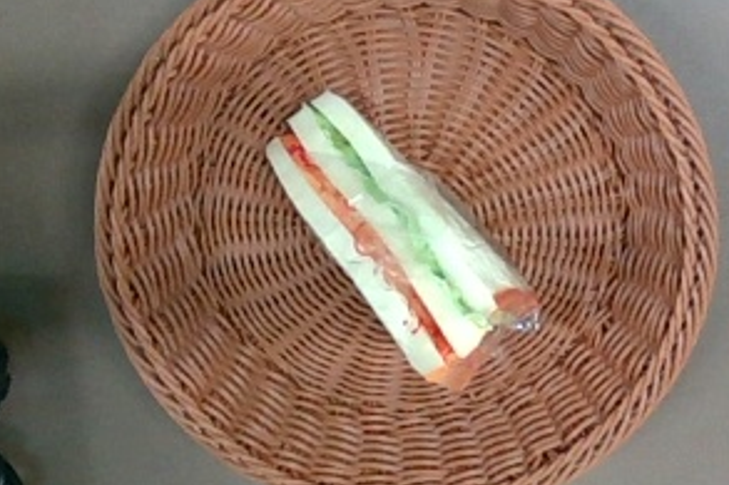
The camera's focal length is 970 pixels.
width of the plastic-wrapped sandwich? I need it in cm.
approx. 5.4 centimeters
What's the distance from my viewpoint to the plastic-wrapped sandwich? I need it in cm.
approx. 39.5 centimeters
